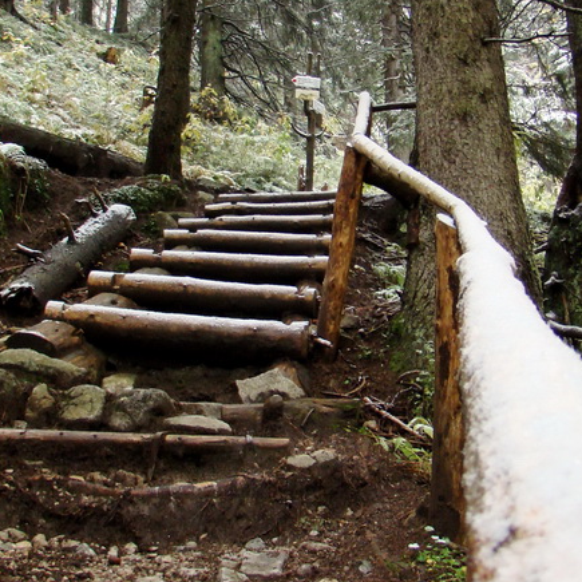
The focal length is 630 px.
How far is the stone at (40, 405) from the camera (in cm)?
347.7
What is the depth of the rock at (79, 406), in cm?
349.8
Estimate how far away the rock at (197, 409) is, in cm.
371.5
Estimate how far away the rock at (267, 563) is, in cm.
259.4
